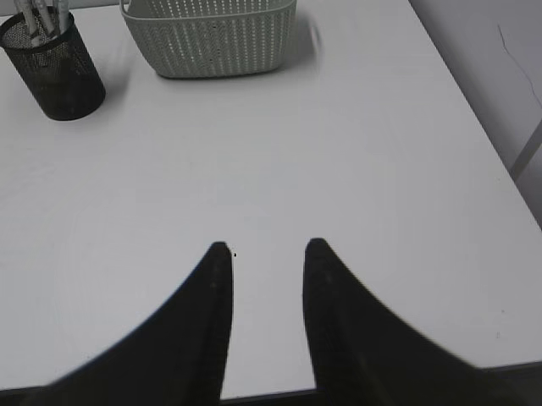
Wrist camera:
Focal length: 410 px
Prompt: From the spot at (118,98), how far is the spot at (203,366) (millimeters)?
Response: 486 mm

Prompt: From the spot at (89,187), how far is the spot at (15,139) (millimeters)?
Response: 123 mm

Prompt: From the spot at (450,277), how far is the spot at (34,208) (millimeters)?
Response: 389 mm

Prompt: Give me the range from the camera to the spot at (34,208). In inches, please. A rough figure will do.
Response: 16 in

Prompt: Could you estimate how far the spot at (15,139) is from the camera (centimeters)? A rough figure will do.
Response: 47 cm

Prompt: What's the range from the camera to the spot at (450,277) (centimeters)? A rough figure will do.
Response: 35 cm

